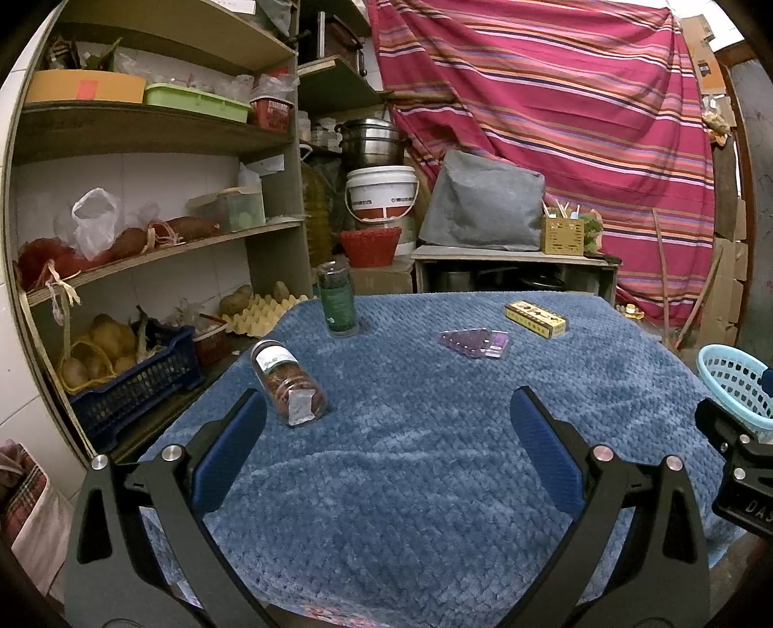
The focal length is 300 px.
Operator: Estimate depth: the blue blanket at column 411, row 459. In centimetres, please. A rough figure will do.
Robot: 24 centimetres
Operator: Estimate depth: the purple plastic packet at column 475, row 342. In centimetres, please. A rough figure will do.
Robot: 44 centimetres
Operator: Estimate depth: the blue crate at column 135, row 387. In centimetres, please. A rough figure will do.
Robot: 38 centimetres
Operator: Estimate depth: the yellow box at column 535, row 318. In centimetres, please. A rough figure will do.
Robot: 48 centimetres
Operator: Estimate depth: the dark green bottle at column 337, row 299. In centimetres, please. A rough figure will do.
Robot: 49 centimetres
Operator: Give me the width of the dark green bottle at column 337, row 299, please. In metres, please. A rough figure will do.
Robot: 0.06 metres
